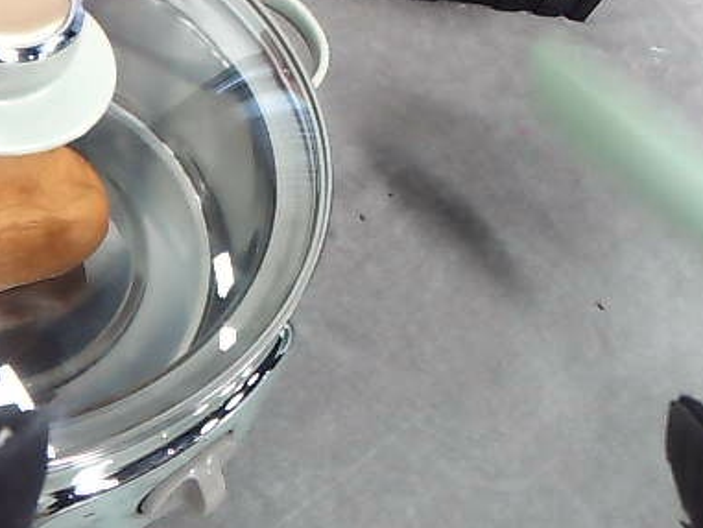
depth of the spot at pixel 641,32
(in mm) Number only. 699
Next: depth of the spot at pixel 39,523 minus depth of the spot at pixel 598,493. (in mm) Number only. -360
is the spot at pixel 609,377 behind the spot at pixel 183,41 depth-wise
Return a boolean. True
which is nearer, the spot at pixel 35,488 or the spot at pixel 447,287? spot at pixel 35,488
